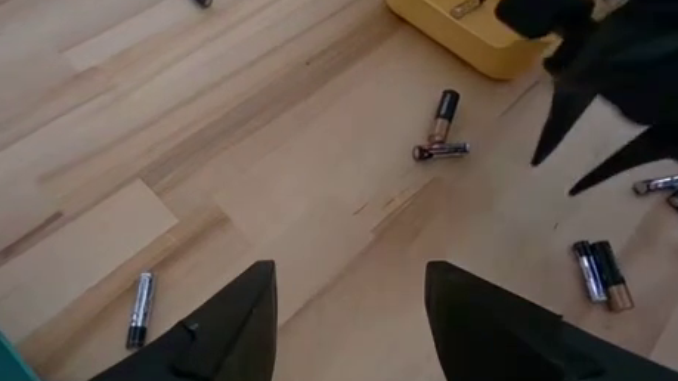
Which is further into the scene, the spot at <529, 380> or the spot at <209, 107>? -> the spot at <209, 107>
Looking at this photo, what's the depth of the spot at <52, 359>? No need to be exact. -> 25cm
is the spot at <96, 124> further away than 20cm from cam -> yes
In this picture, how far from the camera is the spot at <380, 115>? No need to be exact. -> 37cm
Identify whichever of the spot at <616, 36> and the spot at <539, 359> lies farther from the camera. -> the spot at <616, 36>
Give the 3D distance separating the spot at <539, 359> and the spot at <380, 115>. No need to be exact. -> 32cm
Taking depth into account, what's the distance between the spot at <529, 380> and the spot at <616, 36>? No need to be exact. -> 22cm
